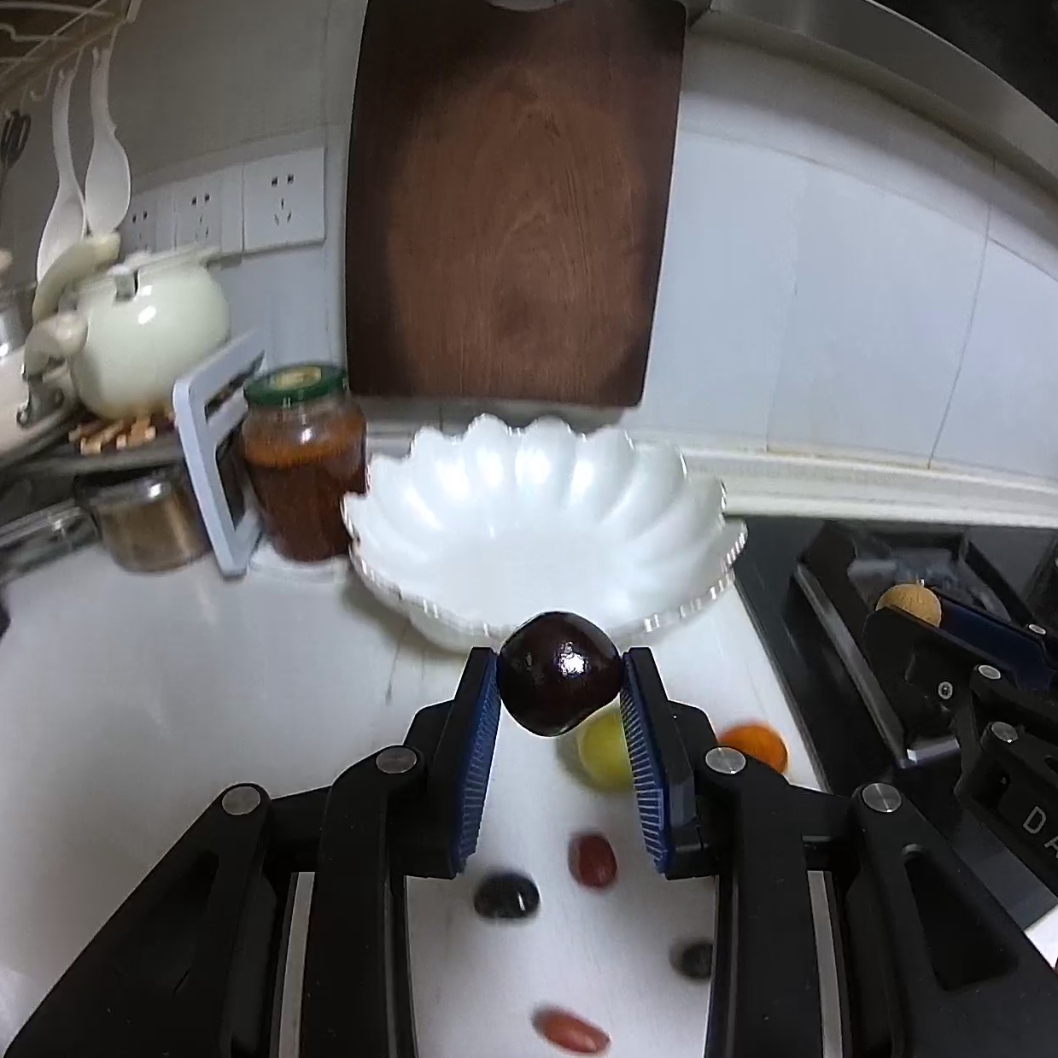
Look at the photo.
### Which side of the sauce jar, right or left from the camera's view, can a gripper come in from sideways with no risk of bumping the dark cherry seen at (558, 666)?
left

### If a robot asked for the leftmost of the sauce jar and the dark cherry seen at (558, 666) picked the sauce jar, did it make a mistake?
no

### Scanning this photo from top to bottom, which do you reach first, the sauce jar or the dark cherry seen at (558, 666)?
the sauce jar

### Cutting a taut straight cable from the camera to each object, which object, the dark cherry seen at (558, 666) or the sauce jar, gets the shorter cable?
the dark cherry

